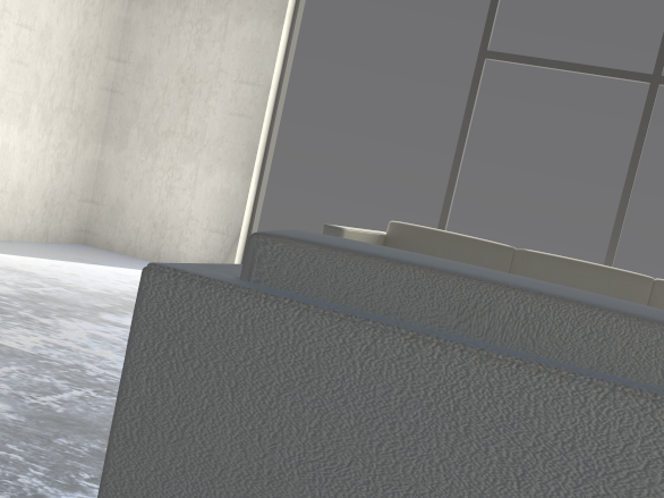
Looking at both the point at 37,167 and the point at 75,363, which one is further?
the point at 37,167

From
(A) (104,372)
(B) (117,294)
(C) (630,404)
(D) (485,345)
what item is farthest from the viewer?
(B) (117,294)

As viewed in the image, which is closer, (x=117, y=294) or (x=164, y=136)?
(x=117, y=294)

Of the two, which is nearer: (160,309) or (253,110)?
(160,309)

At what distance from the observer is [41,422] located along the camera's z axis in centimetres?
246

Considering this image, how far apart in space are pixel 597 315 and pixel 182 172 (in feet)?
19.7

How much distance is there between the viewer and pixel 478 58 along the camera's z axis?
6375 mm

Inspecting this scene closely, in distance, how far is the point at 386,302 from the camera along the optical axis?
1051 millimetres

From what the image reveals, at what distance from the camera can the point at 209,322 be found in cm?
105

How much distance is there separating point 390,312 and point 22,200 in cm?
569

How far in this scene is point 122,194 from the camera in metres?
6.99

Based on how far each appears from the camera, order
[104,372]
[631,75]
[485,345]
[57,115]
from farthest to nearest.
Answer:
[57,115], [631,75], [104,372], [485,345]

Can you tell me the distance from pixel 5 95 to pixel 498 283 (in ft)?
18.0

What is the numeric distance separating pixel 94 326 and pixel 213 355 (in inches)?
120

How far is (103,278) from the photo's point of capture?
18.0 feet

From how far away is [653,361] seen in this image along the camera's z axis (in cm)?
97

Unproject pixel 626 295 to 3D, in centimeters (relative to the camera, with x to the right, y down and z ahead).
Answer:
(119, 19, 418)

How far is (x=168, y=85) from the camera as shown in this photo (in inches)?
271

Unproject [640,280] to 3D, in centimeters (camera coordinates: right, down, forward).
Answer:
(125, 13, 417)

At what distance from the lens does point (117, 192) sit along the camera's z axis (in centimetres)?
700

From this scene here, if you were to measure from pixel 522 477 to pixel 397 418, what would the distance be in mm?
130

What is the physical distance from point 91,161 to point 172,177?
0.62m

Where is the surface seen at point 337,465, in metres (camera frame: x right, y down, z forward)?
(0.01, 0.22, 1.00)
